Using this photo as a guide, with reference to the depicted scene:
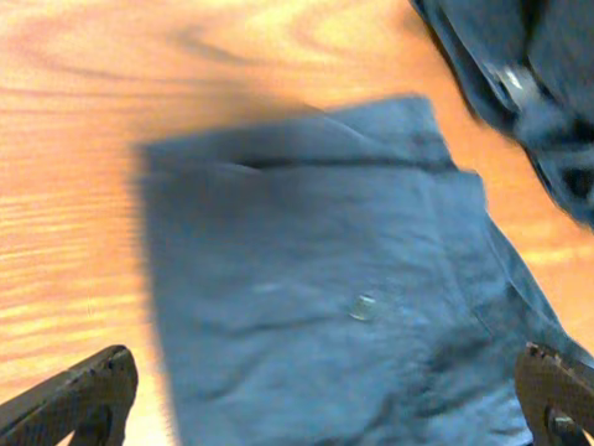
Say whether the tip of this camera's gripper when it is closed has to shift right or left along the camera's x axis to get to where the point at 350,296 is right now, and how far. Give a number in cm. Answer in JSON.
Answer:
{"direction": "right", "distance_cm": 2.8}

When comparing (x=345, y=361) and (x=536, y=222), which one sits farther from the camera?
(x=536, y=222)

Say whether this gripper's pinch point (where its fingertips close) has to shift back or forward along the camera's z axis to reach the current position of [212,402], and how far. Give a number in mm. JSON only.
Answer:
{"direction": "forward", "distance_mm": 122}

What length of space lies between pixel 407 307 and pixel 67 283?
22.0cm

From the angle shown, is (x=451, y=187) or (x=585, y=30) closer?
(x=451, y=187)

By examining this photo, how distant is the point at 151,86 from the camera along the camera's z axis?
311 mm

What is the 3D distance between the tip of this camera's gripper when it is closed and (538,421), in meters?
0.048

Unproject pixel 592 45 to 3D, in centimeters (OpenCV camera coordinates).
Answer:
(24.7, -14.9, 31.6)

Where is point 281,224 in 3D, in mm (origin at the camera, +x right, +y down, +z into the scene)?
(-9, 1, 258)

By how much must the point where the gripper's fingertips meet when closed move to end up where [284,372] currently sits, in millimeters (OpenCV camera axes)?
(-14, 51, 133)

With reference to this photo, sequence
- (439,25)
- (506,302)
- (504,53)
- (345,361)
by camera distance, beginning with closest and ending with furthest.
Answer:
1. (345,361)
2. (506,302)
3. (504,53)
4. (439,25)

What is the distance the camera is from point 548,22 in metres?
0.304

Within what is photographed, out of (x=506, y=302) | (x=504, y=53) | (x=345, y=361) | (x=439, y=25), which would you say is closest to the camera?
(x=345, y=361)

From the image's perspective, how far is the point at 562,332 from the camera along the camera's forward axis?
0.917ft

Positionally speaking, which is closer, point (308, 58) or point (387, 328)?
point (387, 328)

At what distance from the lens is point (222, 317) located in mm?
232

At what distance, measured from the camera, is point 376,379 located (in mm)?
237

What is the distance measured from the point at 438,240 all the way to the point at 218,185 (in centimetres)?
15.6

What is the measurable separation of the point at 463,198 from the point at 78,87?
29.1 cm

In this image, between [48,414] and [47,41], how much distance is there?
0.322m

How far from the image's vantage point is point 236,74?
324 mm

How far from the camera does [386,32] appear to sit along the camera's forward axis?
0.358 meters

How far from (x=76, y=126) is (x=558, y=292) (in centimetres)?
39.5

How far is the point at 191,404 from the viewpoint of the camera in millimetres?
215

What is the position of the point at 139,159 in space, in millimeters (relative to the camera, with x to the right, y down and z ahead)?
(-112, -45, 295)

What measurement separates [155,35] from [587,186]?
0.366 metres

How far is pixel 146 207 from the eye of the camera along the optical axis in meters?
0.285
